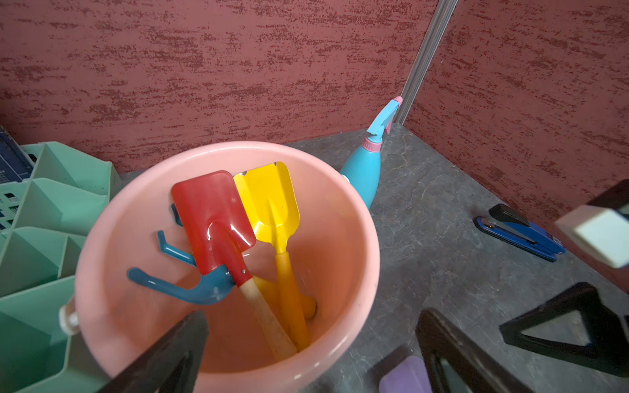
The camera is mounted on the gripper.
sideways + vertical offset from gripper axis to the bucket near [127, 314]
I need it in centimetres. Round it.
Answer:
12 cm left, then 4 cm down
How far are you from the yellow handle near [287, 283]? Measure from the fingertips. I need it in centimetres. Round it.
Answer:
around 17 cm
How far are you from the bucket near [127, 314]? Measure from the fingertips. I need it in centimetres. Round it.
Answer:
around 12 cm
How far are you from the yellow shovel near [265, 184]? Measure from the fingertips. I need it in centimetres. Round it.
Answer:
around 19 cm
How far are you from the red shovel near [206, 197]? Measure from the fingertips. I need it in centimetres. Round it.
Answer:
around 18 cm
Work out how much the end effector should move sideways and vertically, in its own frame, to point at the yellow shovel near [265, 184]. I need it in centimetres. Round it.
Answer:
5 cm left, then 2 cm down
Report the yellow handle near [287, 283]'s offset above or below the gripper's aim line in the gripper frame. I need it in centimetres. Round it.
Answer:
11 cm down
